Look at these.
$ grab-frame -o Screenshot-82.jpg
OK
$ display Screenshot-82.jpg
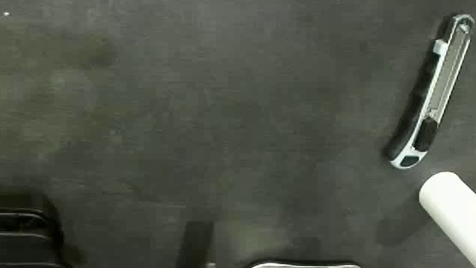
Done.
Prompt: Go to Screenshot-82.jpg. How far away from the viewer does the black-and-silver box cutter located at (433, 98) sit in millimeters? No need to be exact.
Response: 540 millimeters

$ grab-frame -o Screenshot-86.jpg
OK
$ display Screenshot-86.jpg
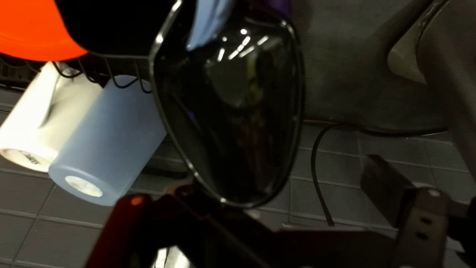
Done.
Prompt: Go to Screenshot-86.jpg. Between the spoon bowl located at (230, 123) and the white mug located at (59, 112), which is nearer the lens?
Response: The spoon bowl

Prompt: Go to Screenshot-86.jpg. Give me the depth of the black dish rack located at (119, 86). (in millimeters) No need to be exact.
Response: 268 millimeters

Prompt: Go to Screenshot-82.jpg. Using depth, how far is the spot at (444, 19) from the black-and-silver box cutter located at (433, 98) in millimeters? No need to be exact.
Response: 76 millimeters

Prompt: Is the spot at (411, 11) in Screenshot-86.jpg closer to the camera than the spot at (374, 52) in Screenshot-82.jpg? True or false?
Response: True

